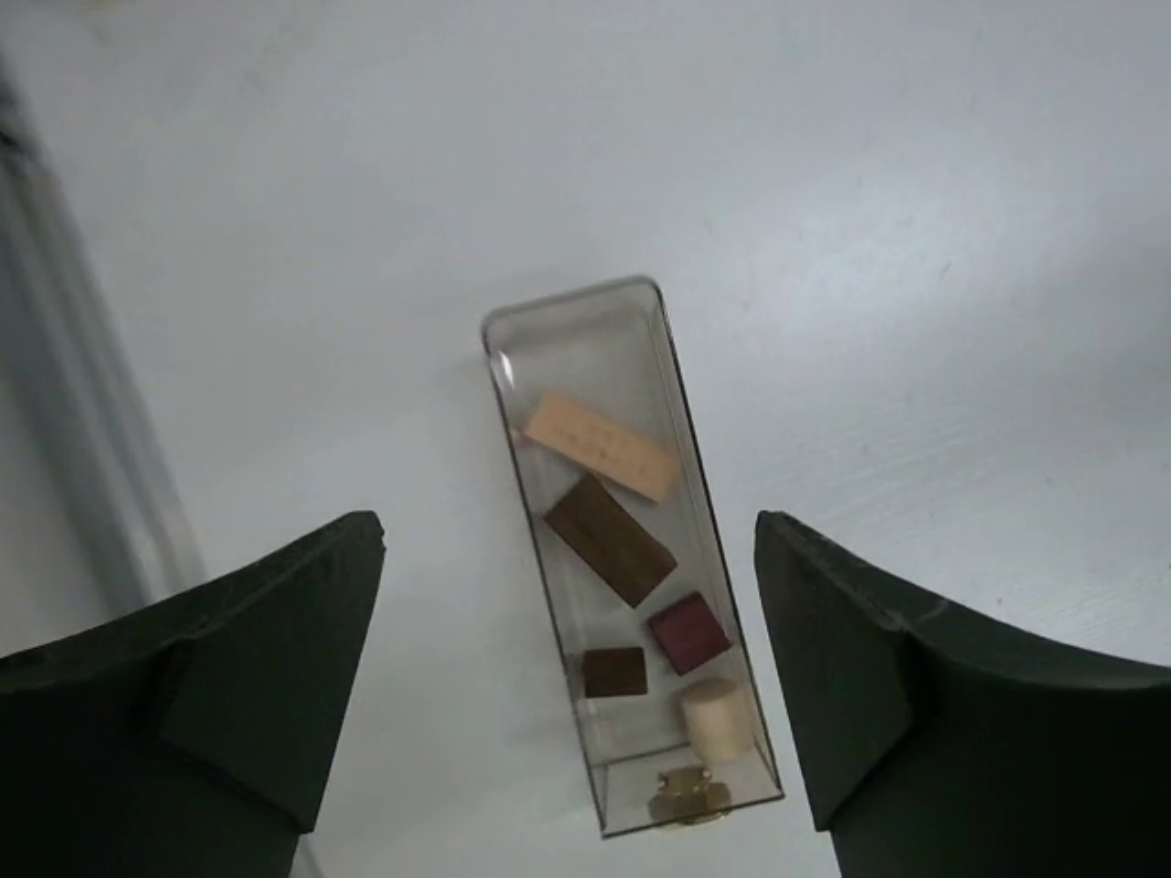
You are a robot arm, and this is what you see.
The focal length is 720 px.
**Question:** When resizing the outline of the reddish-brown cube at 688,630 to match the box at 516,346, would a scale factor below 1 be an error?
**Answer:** Yes

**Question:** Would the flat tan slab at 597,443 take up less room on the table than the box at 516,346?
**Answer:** Yes

